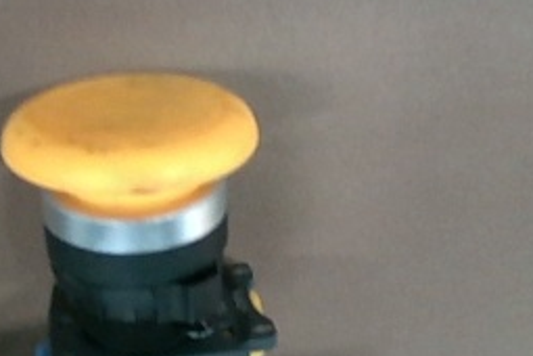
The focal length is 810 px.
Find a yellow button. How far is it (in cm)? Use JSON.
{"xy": [120, 145], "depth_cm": 11.5}
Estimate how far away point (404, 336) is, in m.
0.171
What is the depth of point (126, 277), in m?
0.121
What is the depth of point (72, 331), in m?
0.132
